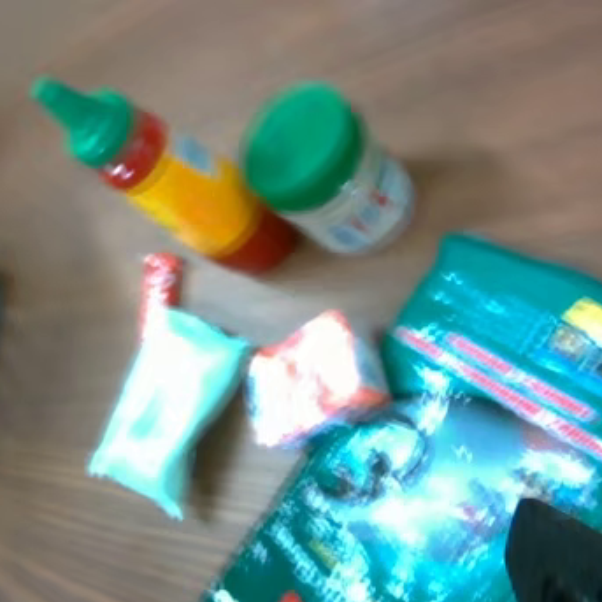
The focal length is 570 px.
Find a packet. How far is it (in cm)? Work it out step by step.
Pixel: (186, 371)
Edges: (135, 489), (207, 325)
Apparent size = √((207 − 135)² + (489 − 325)²) = 179 px
Physical size ≈ 11.4 cm
Distance from the camera = focal length × physical size ÷ apparent size = 570 × 11.4 ÷ 179 = 36.3 cm
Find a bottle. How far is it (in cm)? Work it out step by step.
Pixel: (178, 181)
Edges: (44, 78), (282, 260)
Apparent size = √((282 − 44)² + (260 − 78)²) = 300 px
Physical size ≈ 17.7 cm
Distance from the camera = focal length × physical size ÷ apparent size = 570 × 17.7 ÷ 300 = 33.6 cm
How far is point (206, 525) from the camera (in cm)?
35.6
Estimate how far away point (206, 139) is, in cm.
48.1
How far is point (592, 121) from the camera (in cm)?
28.3
